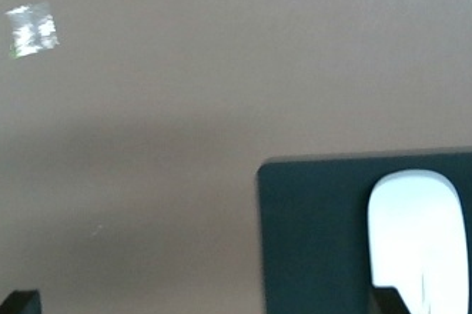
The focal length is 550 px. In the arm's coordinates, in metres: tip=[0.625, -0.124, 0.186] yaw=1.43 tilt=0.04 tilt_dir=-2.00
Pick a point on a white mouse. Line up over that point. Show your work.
White mouse: at (417, 233)
Spot straight below the gripper: (238, 162)
Error right in the image: about 0.111 m
Error up in the image: about -0.044 m
Image right, in the arm's axes = (cos(yaw), sin(yaw)) = (cos(1.43), sin(1.43)) = (0.140, 0.990)
Image up, in the arm's axes = (-sin(yaw), cos(yaw)) = (-0.990, 0.140)
Move = error right * image right + error up * image up = 0.111 * (0.140, 0.990) + (-0.044) * (-0.990, 0.140) = (0.059, 0.104) m
Goal = tip + move = (0.625, -0.124) + (0.059, 0.104) = (0.684, -0.020) m
Distance to move = sqrt(0.059^2 + 0.104^2) = 0.120 m
Lined up before the move (within 0.02 m)? 0.120 >= 0.02, so no
